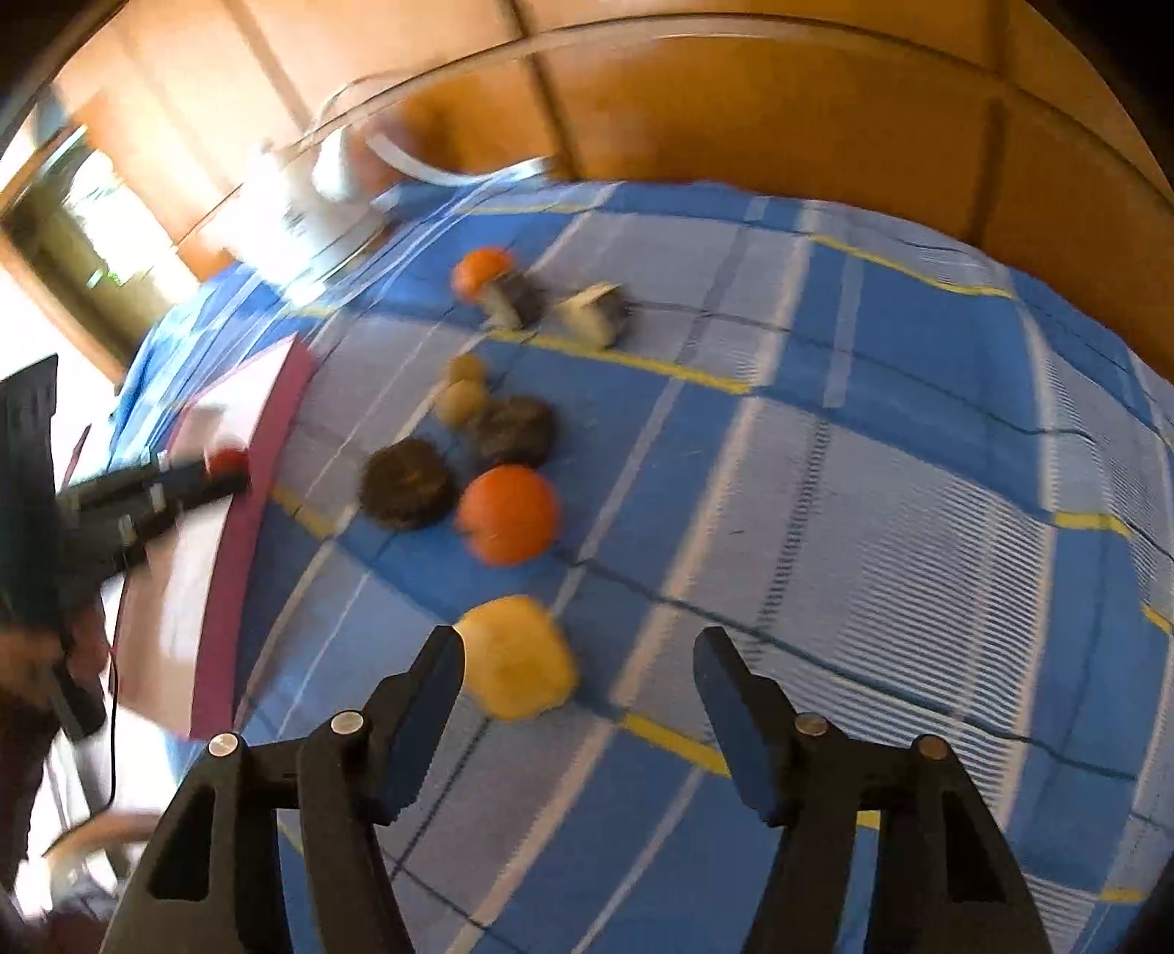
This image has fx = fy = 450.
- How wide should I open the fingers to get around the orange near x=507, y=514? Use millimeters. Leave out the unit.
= 40
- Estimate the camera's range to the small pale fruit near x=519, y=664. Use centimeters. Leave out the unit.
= 14.9
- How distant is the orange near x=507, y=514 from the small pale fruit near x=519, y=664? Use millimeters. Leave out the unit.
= 56
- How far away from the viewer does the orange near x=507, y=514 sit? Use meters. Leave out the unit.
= 0.168
